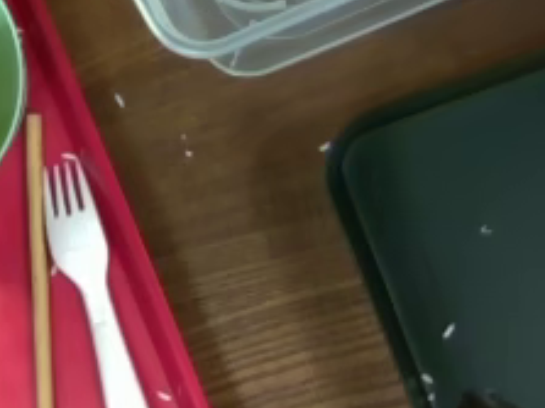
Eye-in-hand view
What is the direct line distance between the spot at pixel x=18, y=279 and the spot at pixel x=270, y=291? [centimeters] Approx. 11.3 cm
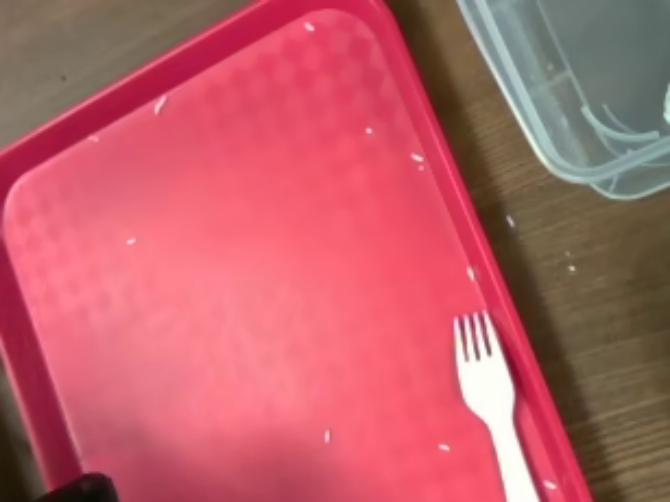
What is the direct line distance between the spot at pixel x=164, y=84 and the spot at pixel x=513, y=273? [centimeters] Approx. 22.6 cm
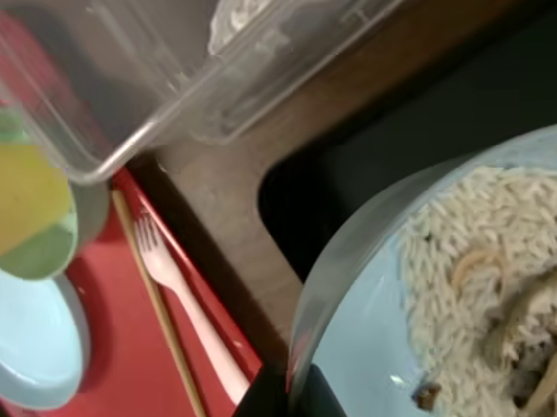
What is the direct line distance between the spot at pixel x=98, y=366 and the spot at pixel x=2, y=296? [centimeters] Approx. 11.1 cm
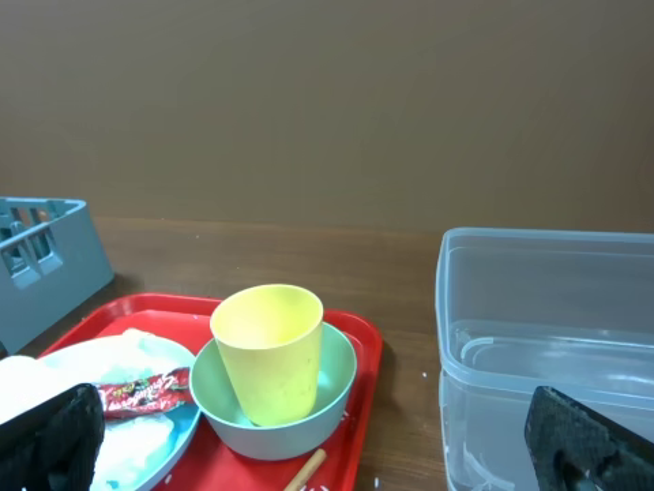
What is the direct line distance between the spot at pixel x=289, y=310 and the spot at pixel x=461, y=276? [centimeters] Approx. 15.4 cm
